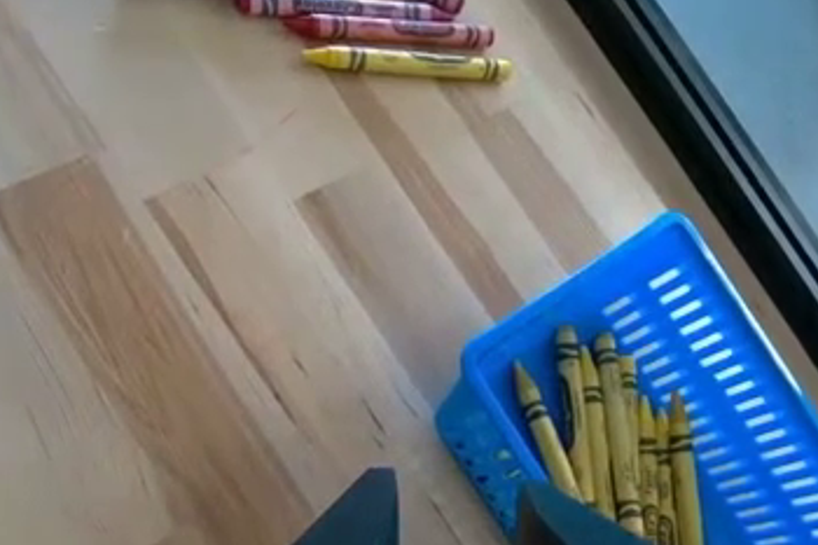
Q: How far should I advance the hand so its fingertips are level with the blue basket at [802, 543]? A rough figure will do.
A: Close to 154 millimeters.
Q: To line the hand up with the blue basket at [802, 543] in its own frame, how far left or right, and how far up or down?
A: In the gripper's frame, pointing the fingers straight at the blue basket at [802, 543] calls for a shift of 143 millimeters to the right and 106 millimeters down.
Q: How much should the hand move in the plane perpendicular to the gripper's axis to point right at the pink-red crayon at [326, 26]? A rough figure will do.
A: Roughly 41 millimeters to the left and 80 millimeters up.
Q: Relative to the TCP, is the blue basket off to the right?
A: Yes
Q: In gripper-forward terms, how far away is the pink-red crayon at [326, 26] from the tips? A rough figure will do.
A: Close to 225 millimeters.
